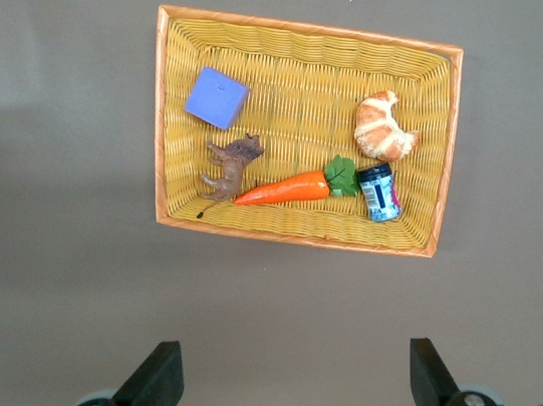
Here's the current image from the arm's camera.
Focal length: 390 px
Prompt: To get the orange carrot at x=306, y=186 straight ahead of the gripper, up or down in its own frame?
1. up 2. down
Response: 1. up

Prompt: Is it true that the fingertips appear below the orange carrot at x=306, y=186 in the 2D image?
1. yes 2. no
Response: 1. yes

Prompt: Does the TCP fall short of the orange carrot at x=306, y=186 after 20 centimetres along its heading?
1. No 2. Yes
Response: 2. Yes

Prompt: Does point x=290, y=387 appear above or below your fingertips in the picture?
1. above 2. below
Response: 2. below

